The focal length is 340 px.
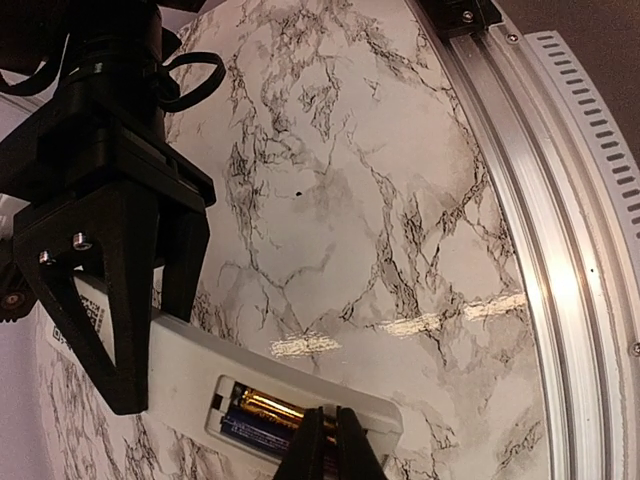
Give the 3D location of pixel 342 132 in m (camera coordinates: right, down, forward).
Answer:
(0.014, -0.099, 0.280)

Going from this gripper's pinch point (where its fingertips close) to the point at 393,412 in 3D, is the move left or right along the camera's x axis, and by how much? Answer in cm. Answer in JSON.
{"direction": "right", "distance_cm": 2.0}

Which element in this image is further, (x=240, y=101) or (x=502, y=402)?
(x=240, y=101)

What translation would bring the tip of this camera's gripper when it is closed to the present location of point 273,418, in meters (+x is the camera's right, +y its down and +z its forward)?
(-0.018, 0.002, 0.005)

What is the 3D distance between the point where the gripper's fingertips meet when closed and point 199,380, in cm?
4.4

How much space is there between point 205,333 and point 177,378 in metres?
0.019

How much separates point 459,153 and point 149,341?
0.777ft

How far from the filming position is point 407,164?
25.3 centimetres

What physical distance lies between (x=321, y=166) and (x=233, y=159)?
0.098m

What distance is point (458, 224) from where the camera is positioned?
0.229 m

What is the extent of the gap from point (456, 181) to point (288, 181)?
5.54 inches

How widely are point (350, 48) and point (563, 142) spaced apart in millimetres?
218

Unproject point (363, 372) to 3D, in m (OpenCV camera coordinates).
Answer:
(0.027, 0.090, 0.232)

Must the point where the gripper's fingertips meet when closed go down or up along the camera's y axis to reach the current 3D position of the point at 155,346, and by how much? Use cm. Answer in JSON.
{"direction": "up", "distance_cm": 1.9}

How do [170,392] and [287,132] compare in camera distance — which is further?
[287,132]

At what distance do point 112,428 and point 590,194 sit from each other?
53.9cm

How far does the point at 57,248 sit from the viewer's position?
0.303 ft

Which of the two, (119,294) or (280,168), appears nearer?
(119,294)

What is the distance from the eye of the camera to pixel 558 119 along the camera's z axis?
21.2 centimetres

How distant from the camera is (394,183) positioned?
0.832ft

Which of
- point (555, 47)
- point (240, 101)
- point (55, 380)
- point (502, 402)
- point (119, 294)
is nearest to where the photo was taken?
point (119, 294)

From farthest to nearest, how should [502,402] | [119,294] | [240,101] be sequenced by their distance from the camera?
1. [240,101]
2. [502,402]
3. [119,294]

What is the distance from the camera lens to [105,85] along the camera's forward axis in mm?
107

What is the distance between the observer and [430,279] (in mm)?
229

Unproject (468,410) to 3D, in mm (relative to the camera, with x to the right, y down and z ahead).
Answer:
(97, 112, 199)

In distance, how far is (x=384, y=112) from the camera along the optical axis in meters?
0.270

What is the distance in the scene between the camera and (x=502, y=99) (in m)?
0.233
